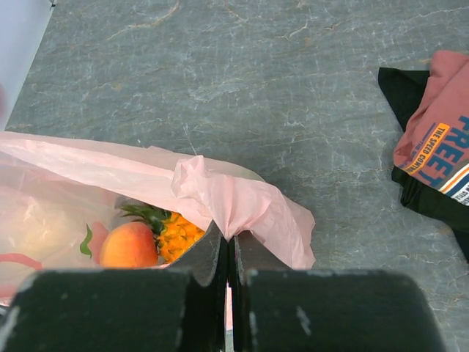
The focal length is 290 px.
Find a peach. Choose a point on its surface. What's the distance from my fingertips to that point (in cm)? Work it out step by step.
Where the fingertips would meet: at (229, 216), depth ≈ 14.9 cm
Peach: at (129, 247), depth ≈ 36.1 cm
Forward = object depth − fingertip depth = 36.1 − 14.9 = 21.2 cm
Right of the fingertips ≈ -12.9 cm
Down from the fingertips ≈ 6.9 cm
Distance = √(forward² + right² + down²) = √(21.2² + (-12.9)² + 6.9²) = 25.8 cm
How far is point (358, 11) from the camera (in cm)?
50.0
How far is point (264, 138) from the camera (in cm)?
48.6
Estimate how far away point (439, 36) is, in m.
0.455
